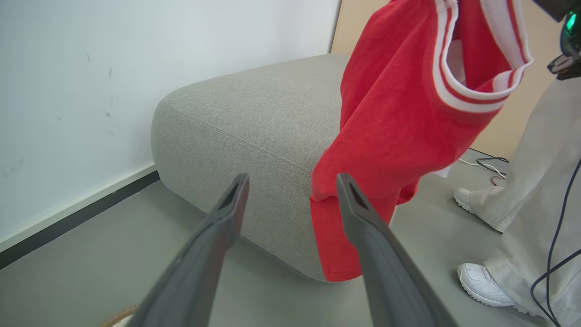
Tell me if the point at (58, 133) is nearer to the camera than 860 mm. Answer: yes
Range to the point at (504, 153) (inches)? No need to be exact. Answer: 46 in
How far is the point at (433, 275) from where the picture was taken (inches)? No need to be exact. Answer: 23 in
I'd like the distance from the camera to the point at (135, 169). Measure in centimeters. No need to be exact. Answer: 62 cm
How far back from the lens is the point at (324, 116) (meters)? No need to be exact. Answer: 0.46 m
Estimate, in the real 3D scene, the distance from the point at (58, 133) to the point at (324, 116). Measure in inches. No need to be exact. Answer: 22 in
